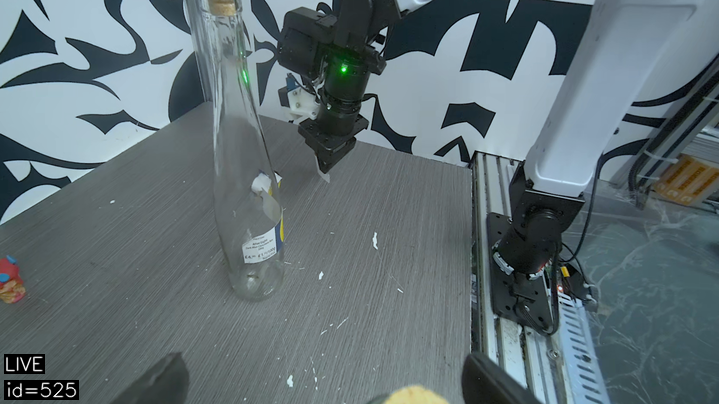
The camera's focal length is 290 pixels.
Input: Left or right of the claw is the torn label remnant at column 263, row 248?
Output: left
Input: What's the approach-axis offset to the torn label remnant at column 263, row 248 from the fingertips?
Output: 8.1 inches
